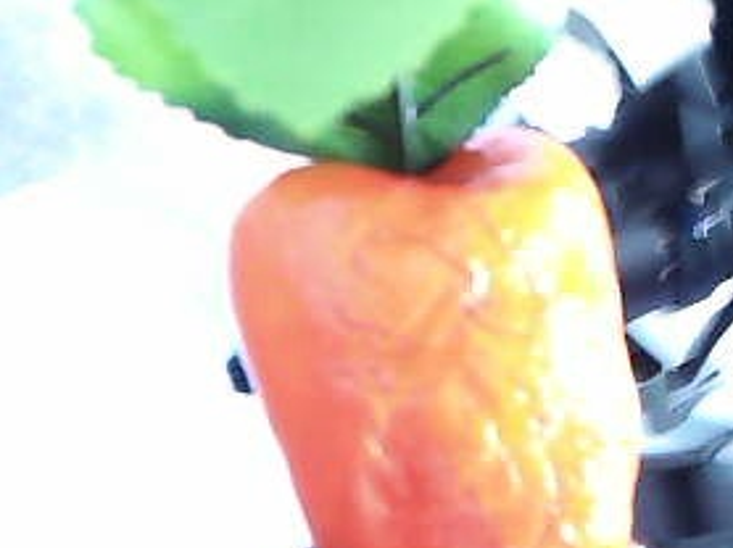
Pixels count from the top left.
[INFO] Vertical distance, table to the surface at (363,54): 279mm
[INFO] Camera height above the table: 318mm
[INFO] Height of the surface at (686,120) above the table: 234mm
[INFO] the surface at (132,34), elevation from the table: 261mm
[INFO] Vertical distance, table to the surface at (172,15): 267mm
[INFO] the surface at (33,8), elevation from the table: 0mm
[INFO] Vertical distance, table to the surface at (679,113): 233mm
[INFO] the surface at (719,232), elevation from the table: 222mm
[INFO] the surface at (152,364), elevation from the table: 0mm
